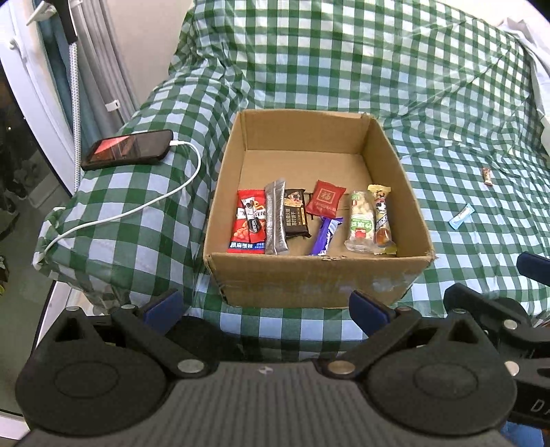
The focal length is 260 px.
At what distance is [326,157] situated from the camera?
52.6 centimetres

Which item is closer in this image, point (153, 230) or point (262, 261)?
point (262, 261)

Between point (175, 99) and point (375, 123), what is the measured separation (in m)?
0.413

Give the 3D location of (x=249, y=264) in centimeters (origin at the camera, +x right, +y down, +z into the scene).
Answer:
(-2.0, 3.8, 27.8)

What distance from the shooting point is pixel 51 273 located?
271 mm

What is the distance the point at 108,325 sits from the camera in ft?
0.265

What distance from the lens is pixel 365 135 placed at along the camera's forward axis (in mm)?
487

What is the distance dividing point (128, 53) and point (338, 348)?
1.159 meters

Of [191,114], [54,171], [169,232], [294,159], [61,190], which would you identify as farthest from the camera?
[61,190]

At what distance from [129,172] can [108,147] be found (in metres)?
0.085

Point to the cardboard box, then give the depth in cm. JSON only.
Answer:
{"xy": [318, 275], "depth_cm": 28.8}

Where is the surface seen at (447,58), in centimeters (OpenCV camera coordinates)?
(54.9, -52.2, 49.6)

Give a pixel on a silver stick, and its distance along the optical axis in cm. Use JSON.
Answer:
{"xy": [277, 220], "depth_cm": 39.1}

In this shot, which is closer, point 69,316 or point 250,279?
point 69,316

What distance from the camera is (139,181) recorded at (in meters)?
0.325

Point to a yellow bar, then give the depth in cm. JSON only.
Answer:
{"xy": [382, 220], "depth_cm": 37.2}

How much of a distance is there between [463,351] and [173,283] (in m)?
0.333

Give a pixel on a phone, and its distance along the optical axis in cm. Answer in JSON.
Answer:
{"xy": [129, 149], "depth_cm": 34.7}

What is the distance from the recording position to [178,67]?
26.45 inches

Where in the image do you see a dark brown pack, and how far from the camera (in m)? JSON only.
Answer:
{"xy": [296, 215], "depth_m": 0.409}

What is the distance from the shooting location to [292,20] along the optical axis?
518 mm

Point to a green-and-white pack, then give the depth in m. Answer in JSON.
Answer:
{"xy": [361, 224], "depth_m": 0.378}

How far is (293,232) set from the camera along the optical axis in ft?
1.286
